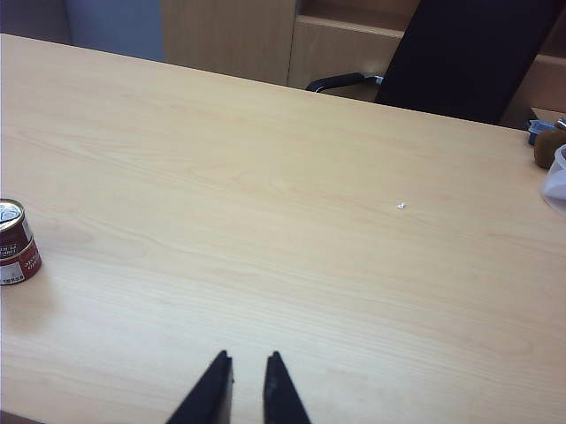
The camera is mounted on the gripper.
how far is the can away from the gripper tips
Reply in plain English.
About 40 centimeters from the can.

